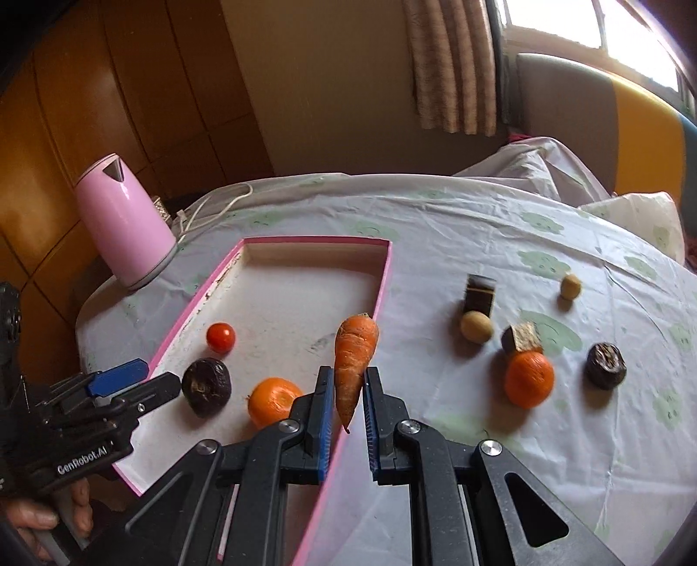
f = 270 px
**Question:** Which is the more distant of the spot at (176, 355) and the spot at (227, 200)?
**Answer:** The spot at (227, 200).

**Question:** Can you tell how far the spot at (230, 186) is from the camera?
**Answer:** Roughly 562 mm.

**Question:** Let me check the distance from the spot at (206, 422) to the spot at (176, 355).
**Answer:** Roughly 84 mm.

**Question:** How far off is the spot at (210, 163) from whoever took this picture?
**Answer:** Roughly 1187 mm.

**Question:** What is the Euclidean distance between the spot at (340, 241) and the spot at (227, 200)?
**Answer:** Roughly 391 mm.

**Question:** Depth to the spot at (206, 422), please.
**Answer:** Roughly 184 mm.

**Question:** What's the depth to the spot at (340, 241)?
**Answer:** Roughly 280 mm.

